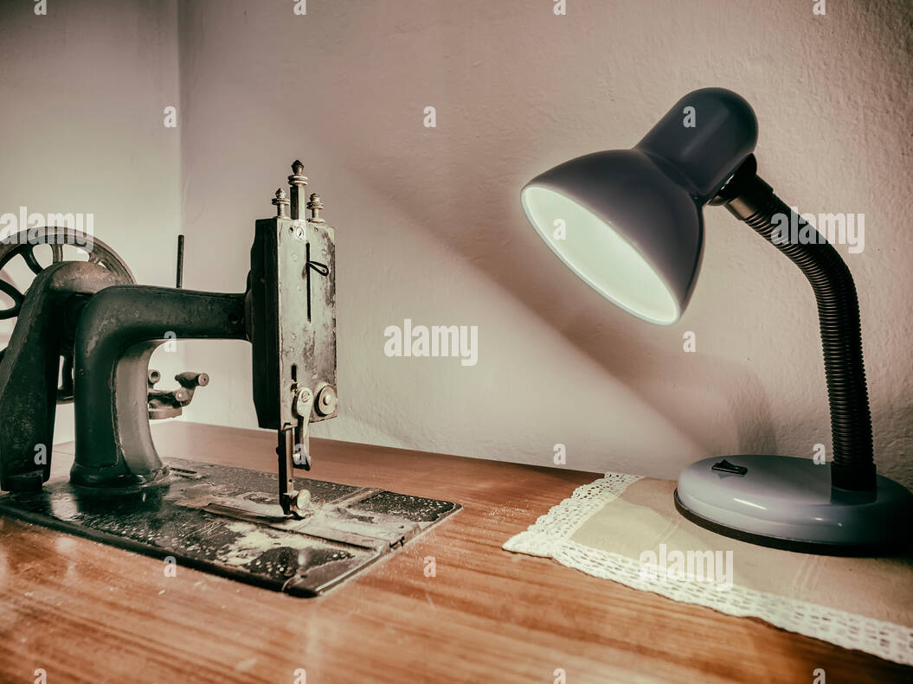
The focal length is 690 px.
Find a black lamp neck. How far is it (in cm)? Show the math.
Pixel: (829, 315)
Opposite edges: (753, 156), (874, 489)
Apparent span = √((874 - 753)² + (489 - 156)²) = 354 px
Actual span ≈ 23.7 cm
Distance from the camera = focal length · actual span / apparent span = 690 · 23.7 / 354 = 46.2 cm
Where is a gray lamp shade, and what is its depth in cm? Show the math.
Pixel: (645, 205)
Opposite edges: (580, 275), (742, 99)
Apparent span = √((742 - 580)² + (275 - 99)²) = 239 px
Actual span ≈ 14.0 cm
Distance from the camera = focal length · actual span / apparent span = 690 · 14.0 / 239 = 40.4 cm
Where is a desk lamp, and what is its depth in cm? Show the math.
Pixel: (656, 284)
Opposite edges: (636, 145), (858, 550)
Apparent span = √((858 - 636)² + (550 - 145)²) = 462 px
Actual span ≈ 29.8 cm
Distance from the camera = focal length · actual span / apparent span = 690 · 29.8 / 462 = 44.5 cm
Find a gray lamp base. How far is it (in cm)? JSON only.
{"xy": [795, 507], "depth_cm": 45.1}
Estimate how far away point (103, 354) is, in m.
0.550
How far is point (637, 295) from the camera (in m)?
0.460
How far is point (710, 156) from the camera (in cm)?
40.4
